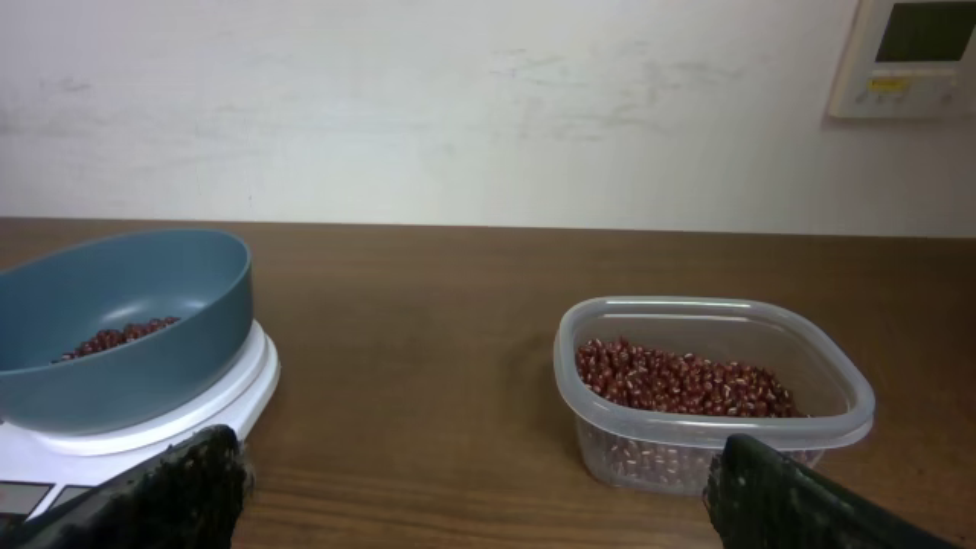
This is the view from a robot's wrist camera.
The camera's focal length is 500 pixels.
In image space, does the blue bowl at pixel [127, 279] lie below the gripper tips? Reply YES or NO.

NO.

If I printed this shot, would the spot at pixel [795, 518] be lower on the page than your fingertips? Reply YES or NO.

YES.

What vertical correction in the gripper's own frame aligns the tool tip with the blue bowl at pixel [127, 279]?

8.7 cm down.

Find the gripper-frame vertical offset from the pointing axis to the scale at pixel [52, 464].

14.5 cm down.

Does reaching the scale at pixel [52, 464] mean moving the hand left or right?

Left.

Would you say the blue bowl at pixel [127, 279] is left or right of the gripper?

Left.

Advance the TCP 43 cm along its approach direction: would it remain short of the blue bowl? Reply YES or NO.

NO.

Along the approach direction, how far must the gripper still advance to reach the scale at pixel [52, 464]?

About 13.7 cm.

